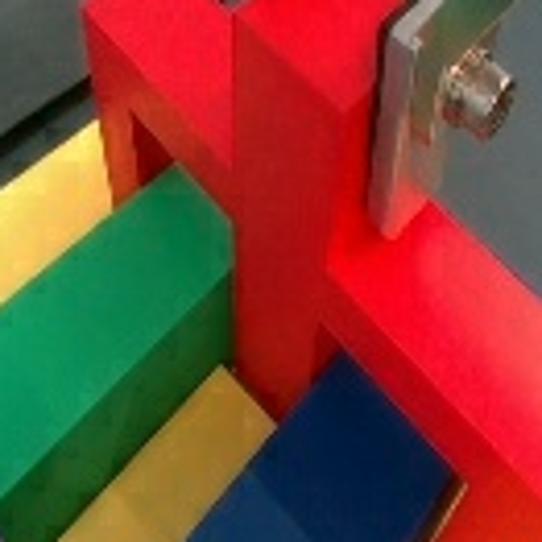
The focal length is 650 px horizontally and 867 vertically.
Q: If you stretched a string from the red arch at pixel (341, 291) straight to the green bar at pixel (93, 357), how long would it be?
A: Close to 0.069 meters.
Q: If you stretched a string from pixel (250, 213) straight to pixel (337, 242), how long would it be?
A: Close to 0.027 meters.
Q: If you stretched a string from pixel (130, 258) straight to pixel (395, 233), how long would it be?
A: Close to 0.081 meters.
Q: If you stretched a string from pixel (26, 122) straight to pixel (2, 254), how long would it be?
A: Close to 0.135 meters.
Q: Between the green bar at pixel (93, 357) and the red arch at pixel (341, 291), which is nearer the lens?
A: The red arch.
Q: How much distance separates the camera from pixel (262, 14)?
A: Pixel (262, 14) sits about 0.125 meters away.
